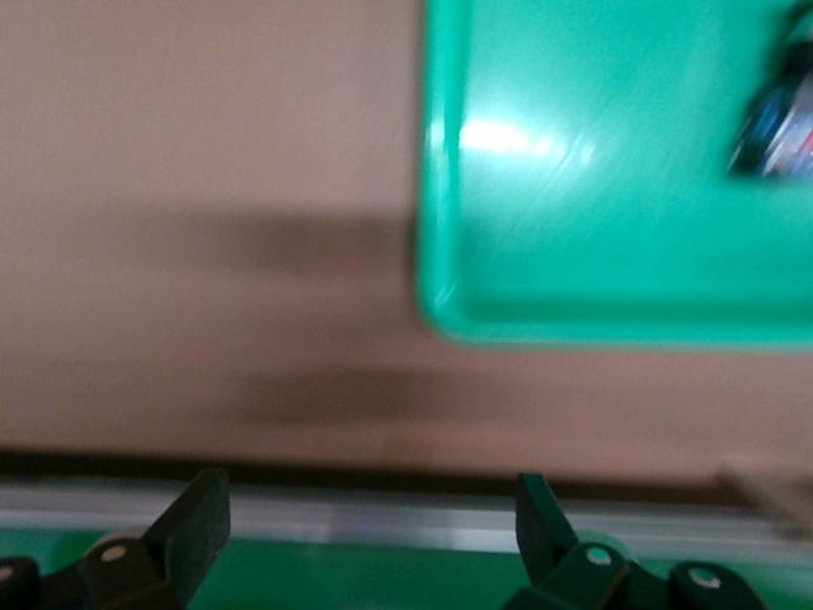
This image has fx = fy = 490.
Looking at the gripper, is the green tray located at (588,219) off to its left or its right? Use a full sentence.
The green tray located at (588,219) is positioned to the gripper's right.
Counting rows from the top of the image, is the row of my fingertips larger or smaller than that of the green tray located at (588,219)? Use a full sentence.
The row number is larger for the fingertips.
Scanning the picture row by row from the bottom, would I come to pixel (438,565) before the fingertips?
Yes.
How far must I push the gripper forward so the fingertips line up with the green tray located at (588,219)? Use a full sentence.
Moving straight along its axis, the tool tip reaches the level of the green tray located at (588,219) after 100 millimeters.
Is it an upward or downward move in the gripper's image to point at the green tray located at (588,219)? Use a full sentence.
To point straight at the green tray located at (588,219), the robot's hand shifts in its camera picture up.
